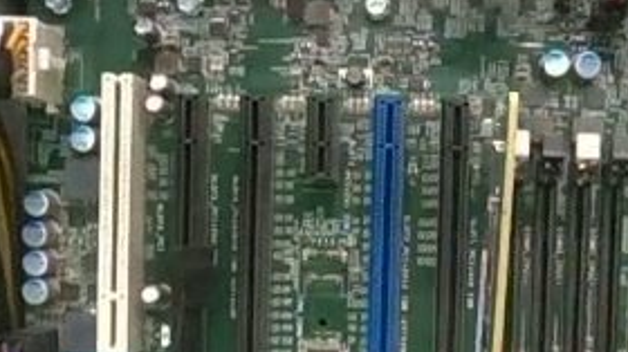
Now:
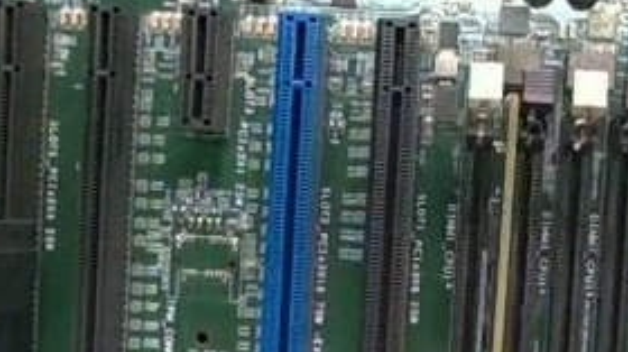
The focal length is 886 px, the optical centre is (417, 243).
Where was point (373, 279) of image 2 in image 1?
[443, 278]
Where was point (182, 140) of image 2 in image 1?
[306, 185]
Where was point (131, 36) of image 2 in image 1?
[270, 116]
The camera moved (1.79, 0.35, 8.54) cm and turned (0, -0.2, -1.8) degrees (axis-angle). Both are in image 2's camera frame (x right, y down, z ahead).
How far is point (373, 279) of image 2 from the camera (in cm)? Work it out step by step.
Match in image 1: (443, 278)
Lens distortion: small
Corrected for the turn = (443, 278) rotated by (0, 0.2, 1.8) degrees = (445, 279)
Parallax in x = 445 - 373 = 72 px
Pixels from centre = 445 - 417 = 28 px
Depth = (focal length × move right - pixels from centre × move ahead) / parallax = (886 × 1.79 - 28 × 8.54) / 72 = (1585.94 - 239.12) / 72 = 1346.82 / 72 = 18.7 cm
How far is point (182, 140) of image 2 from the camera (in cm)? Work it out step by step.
Match in image 1: (306, 185)
Lens distortion: small
Corrected for the turn = (306, 185) rotated by (0, 0.2, 1.8) degrees = (311, 182)
Parallax in x = 311 - 182 = 129 px
Pixels from centre = 311 - 417 = -106 px
Depth = (focal length × move right - pixels from centre × move ahead) / parallax = (886 × 1.79 - (-106) × 8.54) / 129 = (1585.94 - (-905.24)) / 129 = 2491.18 / 129 = 19.3 cm
